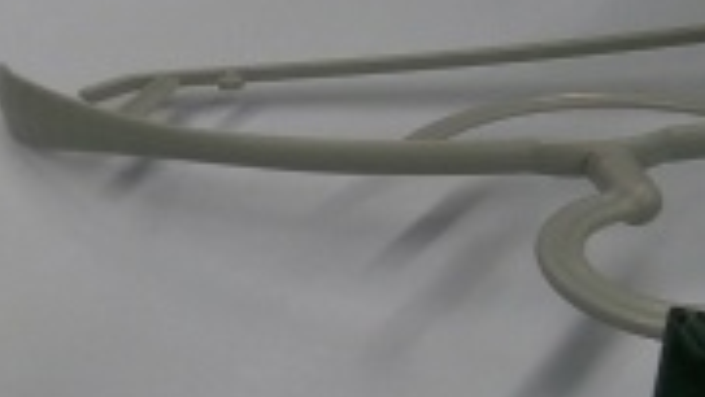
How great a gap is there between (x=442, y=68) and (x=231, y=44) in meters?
0.092

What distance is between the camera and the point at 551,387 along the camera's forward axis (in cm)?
25.2

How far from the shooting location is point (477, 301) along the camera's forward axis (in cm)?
27.6

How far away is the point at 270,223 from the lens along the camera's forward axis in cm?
29.7

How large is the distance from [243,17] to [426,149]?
132mm

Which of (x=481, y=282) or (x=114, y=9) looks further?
(x=114, y=9)

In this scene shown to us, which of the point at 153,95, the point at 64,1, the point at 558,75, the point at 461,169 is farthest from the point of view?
the point at 64,1

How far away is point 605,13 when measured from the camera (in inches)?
16.23

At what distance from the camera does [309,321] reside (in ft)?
0.870

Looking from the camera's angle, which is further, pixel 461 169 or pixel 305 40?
pixel 305 40

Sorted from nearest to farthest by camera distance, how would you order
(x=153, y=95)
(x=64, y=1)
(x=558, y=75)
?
1. (x=153, y=95)
2. (x=558, y=75)
3. (x=64, y=1)

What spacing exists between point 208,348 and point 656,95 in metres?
0.213

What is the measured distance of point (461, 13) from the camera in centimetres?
41.0

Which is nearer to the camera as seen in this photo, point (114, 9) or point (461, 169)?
point (461, 169)

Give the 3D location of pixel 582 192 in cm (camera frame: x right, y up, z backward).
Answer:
(8.0, 0.1, -32.0)

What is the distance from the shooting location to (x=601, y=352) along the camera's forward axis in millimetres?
263

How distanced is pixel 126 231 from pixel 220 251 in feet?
0.115

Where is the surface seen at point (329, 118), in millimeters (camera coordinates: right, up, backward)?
(-11, 31, -346)

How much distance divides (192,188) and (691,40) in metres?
0.221

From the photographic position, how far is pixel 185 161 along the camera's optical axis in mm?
320

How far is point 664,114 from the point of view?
1.169 feet

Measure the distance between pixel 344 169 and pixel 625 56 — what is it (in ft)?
0.472

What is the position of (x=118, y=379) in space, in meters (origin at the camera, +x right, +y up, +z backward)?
(-0.070, -0.054, -0.243)
